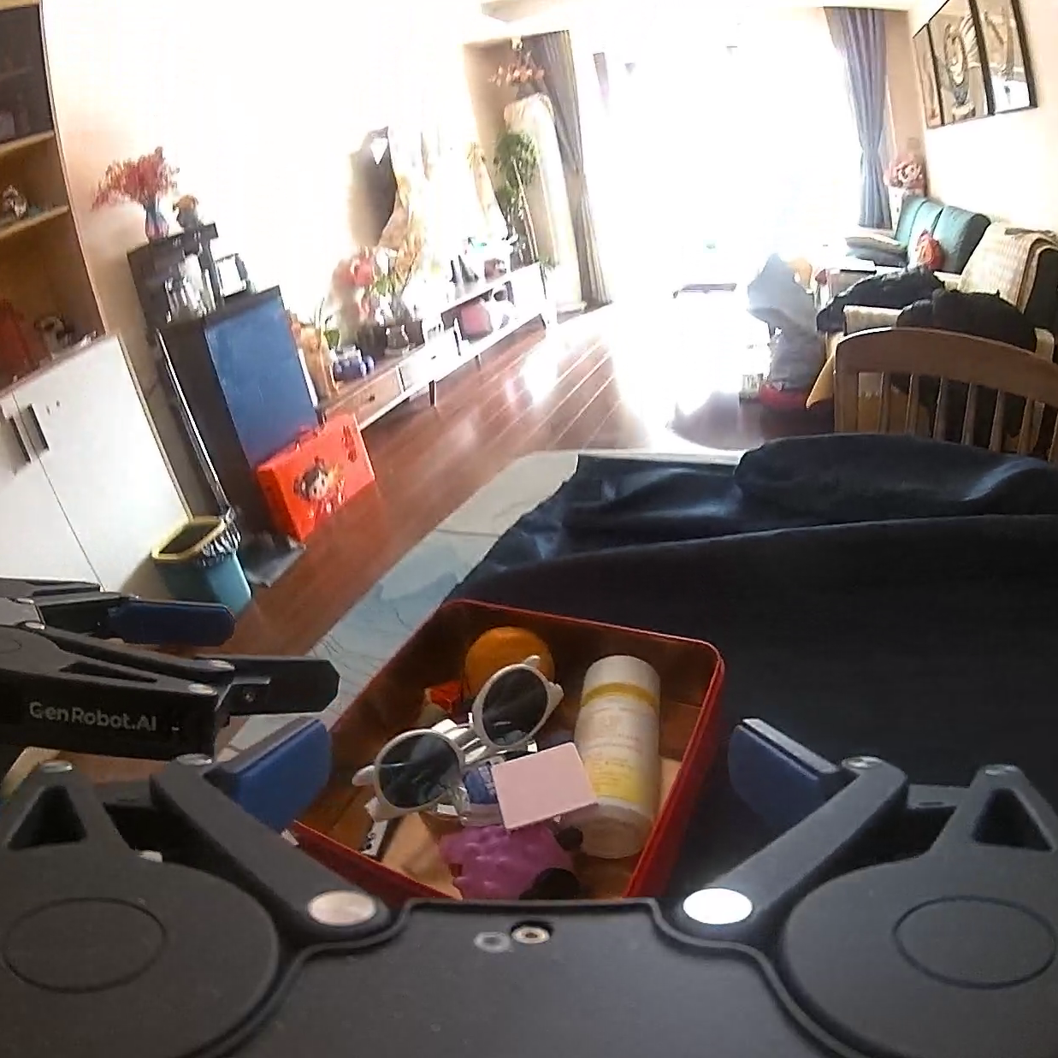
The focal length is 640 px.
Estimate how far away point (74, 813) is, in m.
0.06
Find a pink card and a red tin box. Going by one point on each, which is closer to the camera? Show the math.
Pink card: at (543, 786), depth ≈ 27.4 cm
Red tin box: at (690, 670), depth ≈ 34.5 cm
Comparison: 27.4 < 34.5
Closer: pink card
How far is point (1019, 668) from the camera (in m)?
0.33
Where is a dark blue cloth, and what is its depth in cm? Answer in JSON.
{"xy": [932, 608], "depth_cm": 38.0}
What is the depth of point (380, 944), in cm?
5.2
